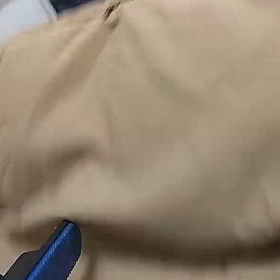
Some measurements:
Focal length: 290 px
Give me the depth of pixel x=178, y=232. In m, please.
About 0.101 m

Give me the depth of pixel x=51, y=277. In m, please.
About 0.091 m

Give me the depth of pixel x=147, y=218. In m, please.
About 0.102 m

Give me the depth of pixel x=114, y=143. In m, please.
About 0.113 m

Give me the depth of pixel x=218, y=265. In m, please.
About 0.104 m

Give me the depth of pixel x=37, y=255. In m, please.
About 0.092 m

